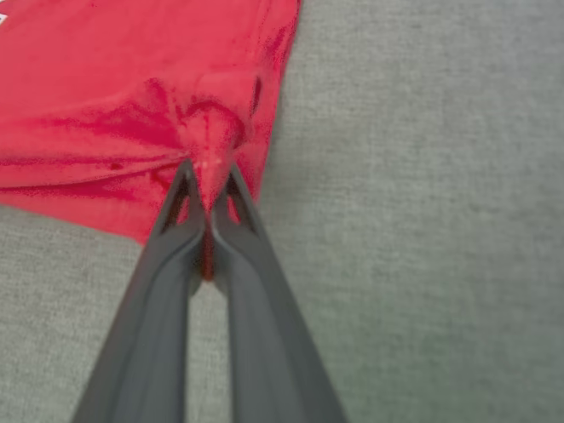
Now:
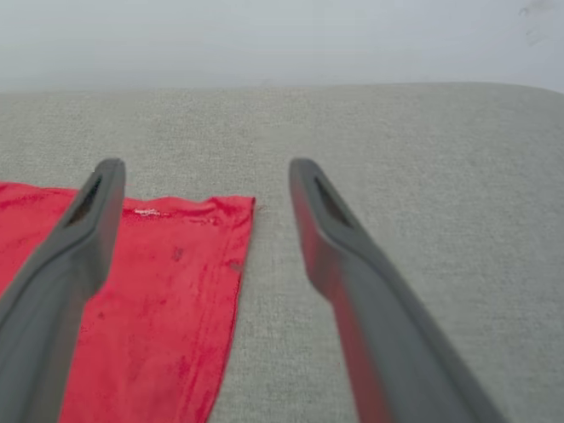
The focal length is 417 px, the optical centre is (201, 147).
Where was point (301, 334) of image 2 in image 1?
[329, 68]
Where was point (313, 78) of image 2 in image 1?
out of view
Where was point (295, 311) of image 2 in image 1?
[323, 39]
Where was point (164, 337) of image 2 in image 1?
[133, 81]
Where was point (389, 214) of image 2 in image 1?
out of view
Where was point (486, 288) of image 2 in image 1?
out of view
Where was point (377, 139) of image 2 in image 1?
out of view
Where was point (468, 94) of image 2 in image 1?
out of view
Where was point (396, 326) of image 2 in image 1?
on the gripper
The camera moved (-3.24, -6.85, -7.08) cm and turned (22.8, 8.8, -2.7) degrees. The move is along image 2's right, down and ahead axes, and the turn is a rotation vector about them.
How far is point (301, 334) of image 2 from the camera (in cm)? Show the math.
In image 1: (329, 68)
Lens distortion: small
Without the rotation = (329, 68) rotated by (-22.8, -8.8, 2.7) degrees = (261, 241)
Disparity in y = 241 - 334 = -93 px
Pixels from centre = 241 - 147 = 94 px
Depth = (focal length · move down - pixels from centre · move ahead) / disparity = (417 · (-6.85) - 94 · (-7.08)) / (-93) = (-2856.45 - (-665.52)) / (-93) = -2190.93 / (-93) = 23.6 cm
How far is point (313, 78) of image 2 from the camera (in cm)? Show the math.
In image 1: out of view, so can't triangulate
Estimated depth ≈ 62.5 cm
